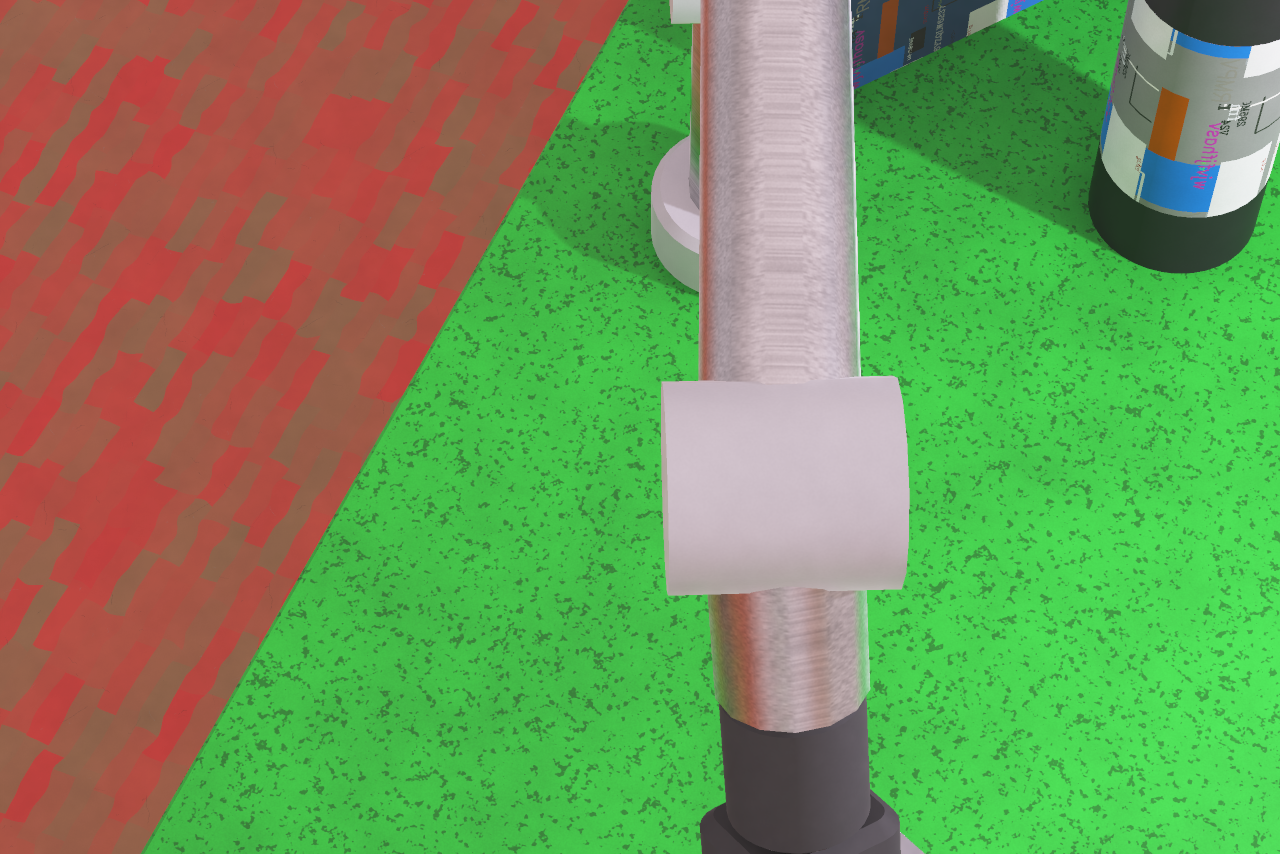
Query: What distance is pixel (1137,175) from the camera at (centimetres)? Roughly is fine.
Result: about 123 cm
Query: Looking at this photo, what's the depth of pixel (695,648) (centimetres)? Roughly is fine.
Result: about 116 cm
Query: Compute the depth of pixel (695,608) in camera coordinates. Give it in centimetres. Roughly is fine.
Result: about 117 cm
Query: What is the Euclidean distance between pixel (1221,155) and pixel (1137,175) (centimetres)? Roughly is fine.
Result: about 4 cm
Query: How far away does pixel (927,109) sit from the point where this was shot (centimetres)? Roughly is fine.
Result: about 132 cm
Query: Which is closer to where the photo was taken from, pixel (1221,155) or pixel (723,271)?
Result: pixel (723,271)
